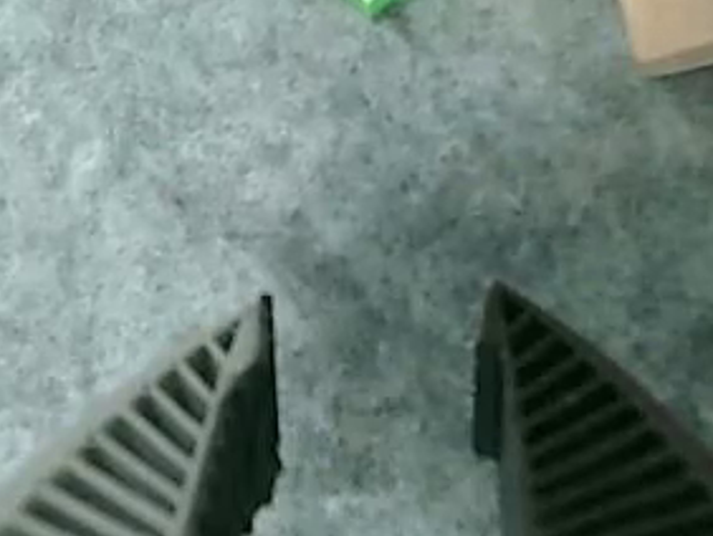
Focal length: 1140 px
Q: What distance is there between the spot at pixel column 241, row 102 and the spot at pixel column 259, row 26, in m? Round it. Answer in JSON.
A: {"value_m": 0.01}
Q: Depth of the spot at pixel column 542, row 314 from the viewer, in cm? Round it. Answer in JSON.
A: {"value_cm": 12}
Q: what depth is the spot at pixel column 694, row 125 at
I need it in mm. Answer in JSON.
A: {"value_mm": 138}
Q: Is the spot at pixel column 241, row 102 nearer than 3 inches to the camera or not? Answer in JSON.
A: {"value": false}
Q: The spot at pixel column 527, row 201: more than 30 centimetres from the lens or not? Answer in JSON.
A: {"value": false}
